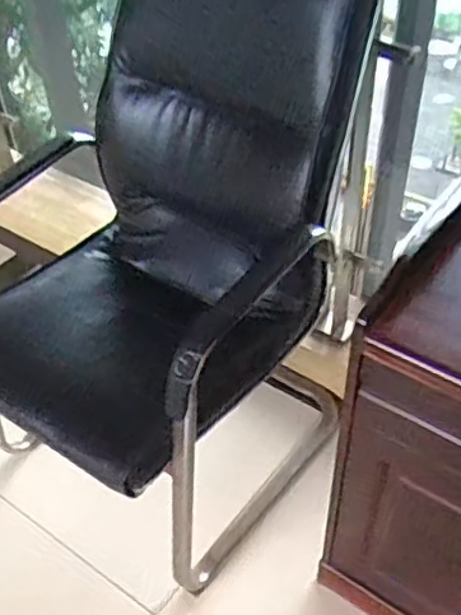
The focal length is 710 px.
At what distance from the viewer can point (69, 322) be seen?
1215 millimetres

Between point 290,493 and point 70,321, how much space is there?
56.7 centimetres

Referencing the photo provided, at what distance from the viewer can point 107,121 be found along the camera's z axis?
4.035ft

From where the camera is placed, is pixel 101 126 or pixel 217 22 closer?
pixel 217 22

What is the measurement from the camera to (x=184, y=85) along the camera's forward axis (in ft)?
3.795

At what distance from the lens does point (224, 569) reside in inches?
52.34

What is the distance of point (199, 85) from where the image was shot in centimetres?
114.3

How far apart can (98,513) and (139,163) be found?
0.667m

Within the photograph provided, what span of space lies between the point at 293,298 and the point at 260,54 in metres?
0.389

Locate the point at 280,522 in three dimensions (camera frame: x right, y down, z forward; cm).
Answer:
(10.0, 43.0, 140.1)

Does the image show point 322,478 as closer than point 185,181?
No

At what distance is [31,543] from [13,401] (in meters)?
0.419

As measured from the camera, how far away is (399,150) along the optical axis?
4.921 ft

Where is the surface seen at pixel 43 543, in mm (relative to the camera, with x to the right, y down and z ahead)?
(-371, 468, 1374)

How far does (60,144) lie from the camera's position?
1226 mm

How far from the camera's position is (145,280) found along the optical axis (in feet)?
4.275

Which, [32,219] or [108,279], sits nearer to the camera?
[108,279]

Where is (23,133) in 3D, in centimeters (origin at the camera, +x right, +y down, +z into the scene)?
(-53.5, -44.9, 184.2)

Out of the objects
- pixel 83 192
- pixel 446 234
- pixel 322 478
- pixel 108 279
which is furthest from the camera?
pixel 83 192

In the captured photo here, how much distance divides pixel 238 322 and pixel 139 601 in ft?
1.801

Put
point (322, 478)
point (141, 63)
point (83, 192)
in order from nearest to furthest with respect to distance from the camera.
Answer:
point (141, 63) → point (322, 478) → point (83, 192)

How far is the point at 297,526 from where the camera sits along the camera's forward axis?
4.643 ft

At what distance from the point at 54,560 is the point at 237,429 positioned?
1.623 ft
